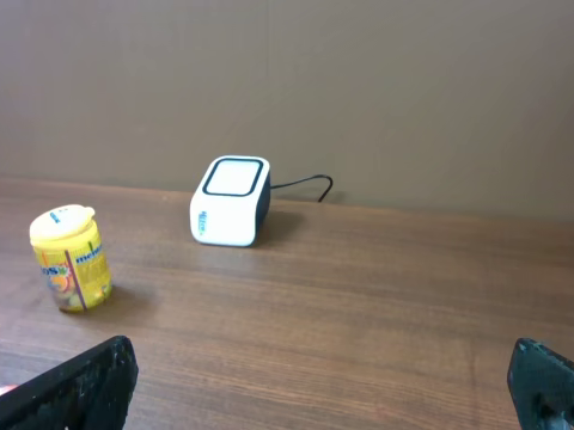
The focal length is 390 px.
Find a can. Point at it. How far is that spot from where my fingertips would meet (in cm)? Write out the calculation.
Where the fingertips would meet: pixel (322, 355), depth ≈ 9.5 cm
Can: pixel (65, 237), depth ≈ 36.2 cm
Ahead = object depth - fingertip depth = 36.2 - 9.5 = 26.7 cm
Right of the fingertips ≈ -24.2 cm
Down from the fingertips ≈ -1.3 cm
Distance = √(ahead² + right² + down²) = √(26.7² + (-24.2)² + (-1.3)²) = 36.1 cm
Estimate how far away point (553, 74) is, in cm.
52.2
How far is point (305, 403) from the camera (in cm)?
30.1
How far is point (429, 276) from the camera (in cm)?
46.1
